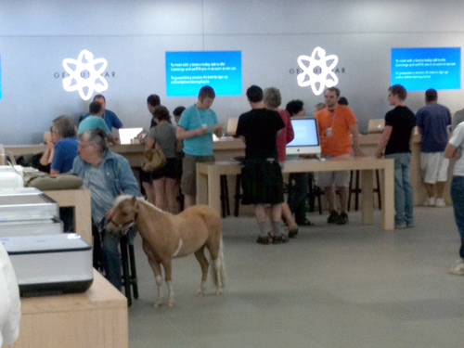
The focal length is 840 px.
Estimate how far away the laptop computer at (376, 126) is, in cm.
1207.0
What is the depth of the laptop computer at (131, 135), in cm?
1110.2
